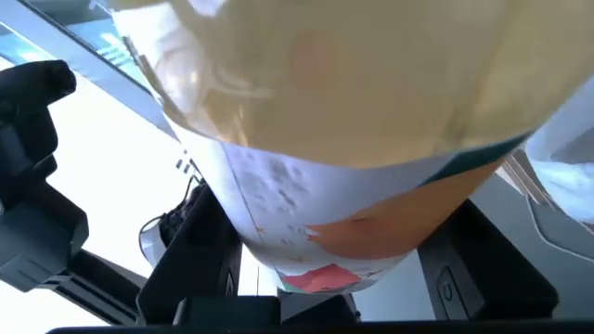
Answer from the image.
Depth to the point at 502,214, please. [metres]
~1.233 m

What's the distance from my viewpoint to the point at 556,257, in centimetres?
~100.1 cm

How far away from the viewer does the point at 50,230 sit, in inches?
~11.9 in

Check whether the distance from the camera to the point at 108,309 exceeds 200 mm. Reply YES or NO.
YES

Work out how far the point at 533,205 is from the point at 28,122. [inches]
~55.9 in

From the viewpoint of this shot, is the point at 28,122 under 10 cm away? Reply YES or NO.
NO

